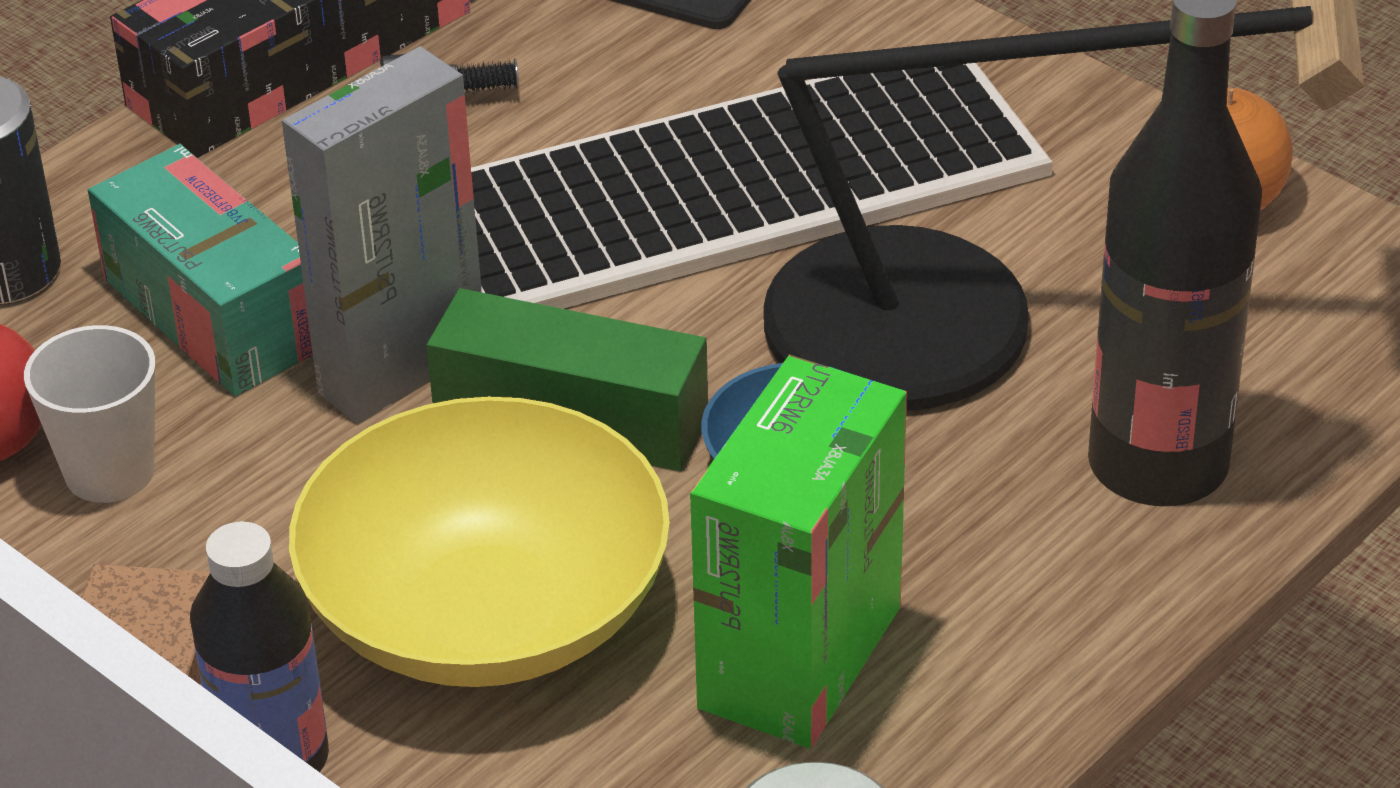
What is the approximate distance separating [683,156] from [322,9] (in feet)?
0.794

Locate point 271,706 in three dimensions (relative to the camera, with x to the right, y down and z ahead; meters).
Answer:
(-0.204, 0.149, 1.574)

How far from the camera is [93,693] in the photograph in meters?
1.222

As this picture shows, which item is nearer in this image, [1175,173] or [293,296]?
[1175,173]

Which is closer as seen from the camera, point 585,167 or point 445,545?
point 445,545

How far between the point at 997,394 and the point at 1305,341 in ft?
0.588

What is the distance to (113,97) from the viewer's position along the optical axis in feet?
9.977

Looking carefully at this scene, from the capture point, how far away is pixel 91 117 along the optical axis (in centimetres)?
301.9

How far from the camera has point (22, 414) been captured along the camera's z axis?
176.0 cm

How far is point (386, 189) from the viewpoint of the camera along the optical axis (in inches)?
68.15

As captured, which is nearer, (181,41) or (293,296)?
(293,296)

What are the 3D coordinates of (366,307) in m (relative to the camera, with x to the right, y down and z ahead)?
(-0.178, -0.046, 1.767)

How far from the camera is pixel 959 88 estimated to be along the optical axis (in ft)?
6.552

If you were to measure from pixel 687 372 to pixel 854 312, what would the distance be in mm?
135

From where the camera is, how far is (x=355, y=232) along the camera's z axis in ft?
5.679

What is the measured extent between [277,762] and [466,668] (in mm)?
432

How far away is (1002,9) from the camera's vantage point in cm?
311.3

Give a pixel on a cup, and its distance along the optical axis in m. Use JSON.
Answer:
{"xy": [97, 409], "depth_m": 1.714}
